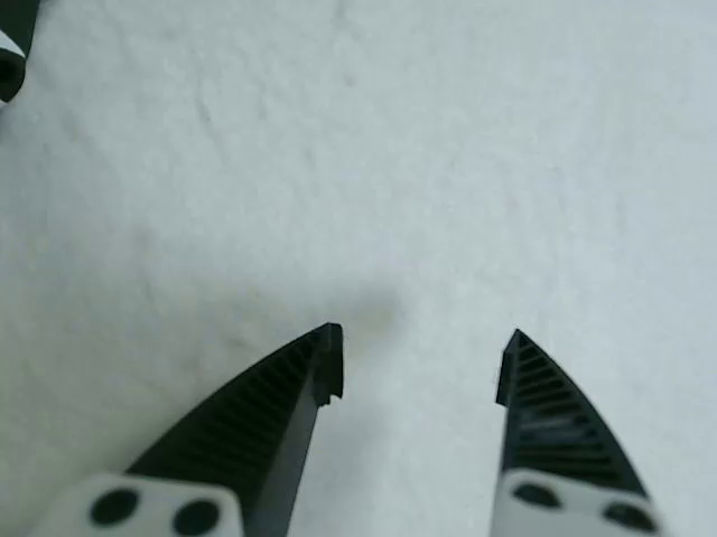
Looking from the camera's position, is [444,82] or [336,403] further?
[444,82]

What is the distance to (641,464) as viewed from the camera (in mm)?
162

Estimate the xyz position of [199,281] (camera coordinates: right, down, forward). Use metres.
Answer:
(-0.049, 0.004, 0.146)

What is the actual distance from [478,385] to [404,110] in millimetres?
94

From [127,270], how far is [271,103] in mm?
68

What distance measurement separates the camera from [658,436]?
165 millimetres

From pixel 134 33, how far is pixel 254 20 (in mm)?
38

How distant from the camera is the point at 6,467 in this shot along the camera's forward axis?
127 mm

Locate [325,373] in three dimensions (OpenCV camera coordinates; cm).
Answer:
(-1.1, 2.5, 12.1)

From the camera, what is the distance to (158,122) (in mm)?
154

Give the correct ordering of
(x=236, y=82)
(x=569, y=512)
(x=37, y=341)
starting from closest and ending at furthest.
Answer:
(x=569, y=512), (x=37, y=341), (x=236, y=82)

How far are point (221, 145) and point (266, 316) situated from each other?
5.5 cm

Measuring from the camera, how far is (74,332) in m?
0.137

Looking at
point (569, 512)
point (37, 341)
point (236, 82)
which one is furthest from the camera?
point (236, 82)

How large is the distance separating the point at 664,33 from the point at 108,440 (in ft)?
0.806

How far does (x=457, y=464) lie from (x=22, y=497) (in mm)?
115

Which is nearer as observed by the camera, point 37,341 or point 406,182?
point 37,341

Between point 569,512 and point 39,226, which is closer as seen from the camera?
point 569,512

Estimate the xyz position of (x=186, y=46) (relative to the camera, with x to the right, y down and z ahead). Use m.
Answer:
(-0.058, -0.071, 0.161)

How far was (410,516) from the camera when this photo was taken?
0.144 meters

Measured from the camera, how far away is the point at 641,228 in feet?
0.596

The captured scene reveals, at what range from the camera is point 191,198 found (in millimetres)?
151

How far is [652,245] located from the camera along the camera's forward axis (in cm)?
18.1
